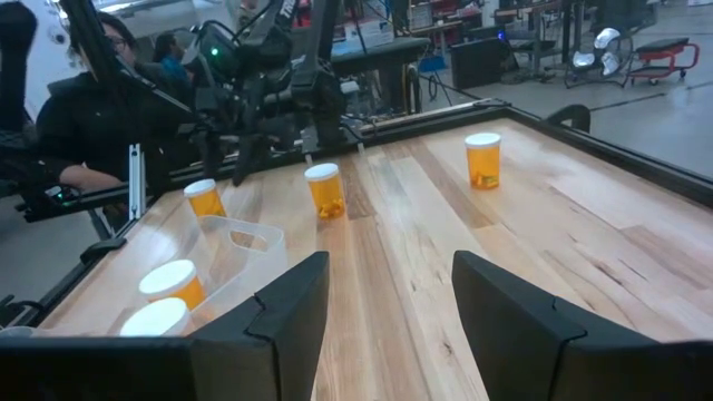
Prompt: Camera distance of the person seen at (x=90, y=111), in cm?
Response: 79.9 cm

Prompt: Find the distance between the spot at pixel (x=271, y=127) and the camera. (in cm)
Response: 54.1 cm

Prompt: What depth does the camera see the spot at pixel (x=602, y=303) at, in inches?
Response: 11.2 in

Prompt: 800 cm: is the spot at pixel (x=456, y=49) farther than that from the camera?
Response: no

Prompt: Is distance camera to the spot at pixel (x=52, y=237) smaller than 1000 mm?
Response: no

